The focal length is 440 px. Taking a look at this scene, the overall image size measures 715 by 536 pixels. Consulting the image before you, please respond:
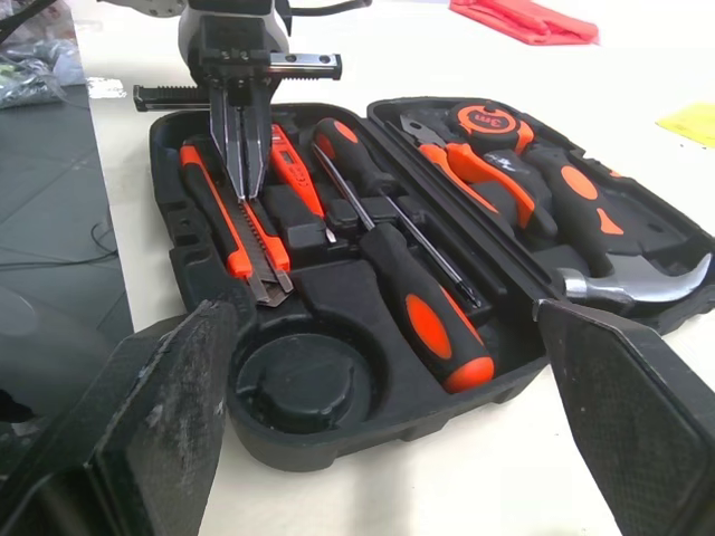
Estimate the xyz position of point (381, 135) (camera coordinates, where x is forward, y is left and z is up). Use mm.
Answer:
(309, -17, 94)

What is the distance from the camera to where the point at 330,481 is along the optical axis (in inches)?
6.08

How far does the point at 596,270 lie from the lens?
237mm

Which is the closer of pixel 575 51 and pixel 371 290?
pixel 371 290

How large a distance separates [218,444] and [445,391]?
0.098m

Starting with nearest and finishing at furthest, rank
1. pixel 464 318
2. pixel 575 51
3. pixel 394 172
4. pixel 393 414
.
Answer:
pixel 393 414
pixel 464 318
pixel 394 172
pixel 575 51

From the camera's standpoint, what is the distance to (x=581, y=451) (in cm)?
8.2

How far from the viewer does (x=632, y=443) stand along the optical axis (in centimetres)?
6.6

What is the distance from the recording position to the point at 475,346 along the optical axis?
17.5cm

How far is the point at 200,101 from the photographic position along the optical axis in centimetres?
27.2

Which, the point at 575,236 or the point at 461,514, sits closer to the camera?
the point at 461,514

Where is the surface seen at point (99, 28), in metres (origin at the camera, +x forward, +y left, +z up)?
(0.482, 0.283, 0.265)

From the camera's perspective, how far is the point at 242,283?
193 mm

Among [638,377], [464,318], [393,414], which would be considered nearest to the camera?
[638,377]

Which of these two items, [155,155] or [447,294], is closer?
[447,294]

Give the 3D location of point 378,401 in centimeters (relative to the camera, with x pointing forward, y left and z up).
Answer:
(16.2, -0.8, -4.9)

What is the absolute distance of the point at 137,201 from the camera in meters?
0.258

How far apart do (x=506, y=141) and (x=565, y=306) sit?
10.68 inches

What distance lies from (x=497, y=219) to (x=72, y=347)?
39.4 centimetres

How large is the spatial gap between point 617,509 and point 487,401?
0.091 meters

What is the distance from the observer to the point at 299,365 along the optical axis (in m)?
0.167
